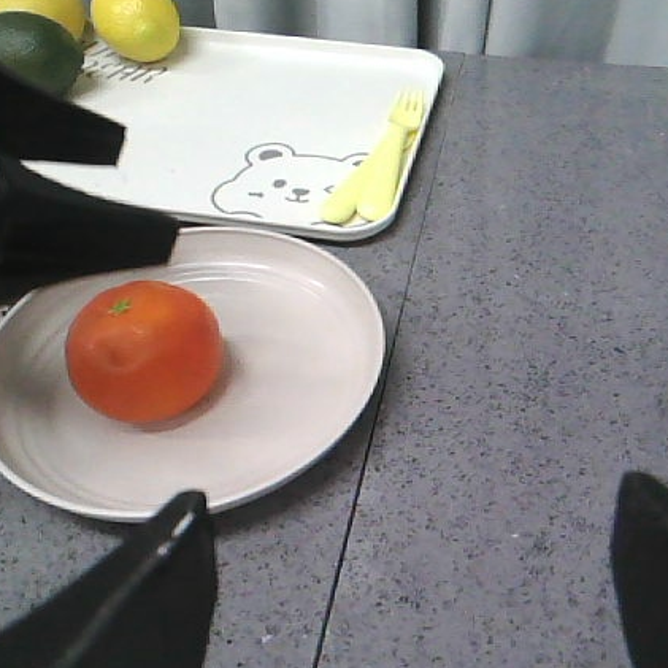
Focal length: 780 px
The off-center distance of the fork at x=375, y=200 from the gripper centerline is 1 in left.
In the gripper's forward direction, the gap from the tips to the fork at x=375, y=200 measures 16 in.
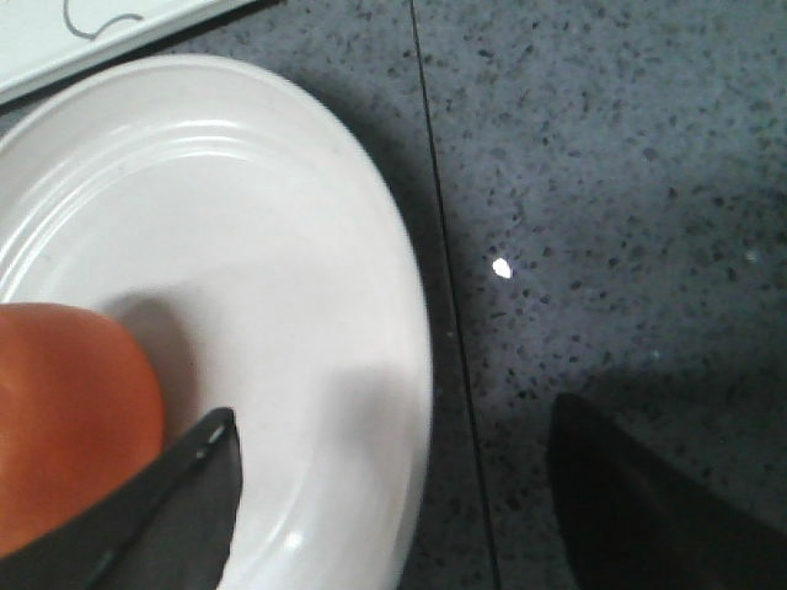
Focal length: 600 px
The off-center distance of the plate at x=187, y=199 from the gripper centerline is 3 in left.
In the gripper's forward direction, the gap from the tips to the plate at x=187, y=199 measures 4 in.
